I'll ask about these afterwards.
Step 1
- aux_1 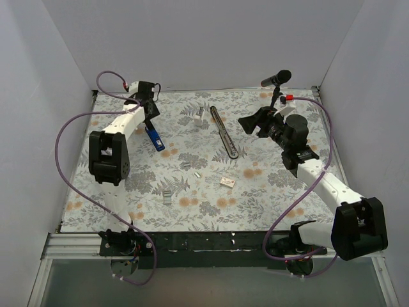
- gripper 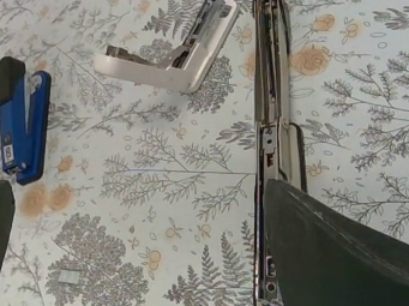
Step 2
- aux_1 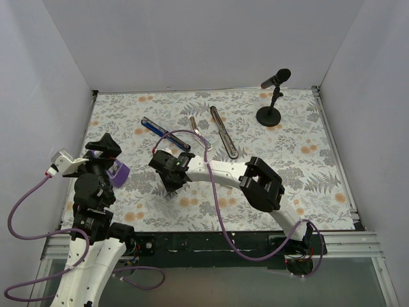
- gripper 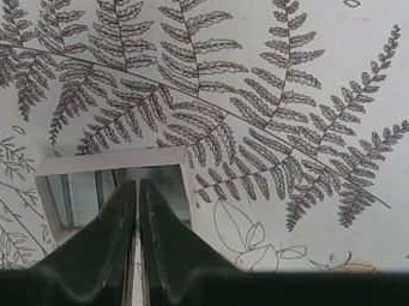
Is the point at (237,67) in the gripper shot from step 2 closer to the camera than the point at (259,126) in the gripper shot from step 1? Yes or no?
yes

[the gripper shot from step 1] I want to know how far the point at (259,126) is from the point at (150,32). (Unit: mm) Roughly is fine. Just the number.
213

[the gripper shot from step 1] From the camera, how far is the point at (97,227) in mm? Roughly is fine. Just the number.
447

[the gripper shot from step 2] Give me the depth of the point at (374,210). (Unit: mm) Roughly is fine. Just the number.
173

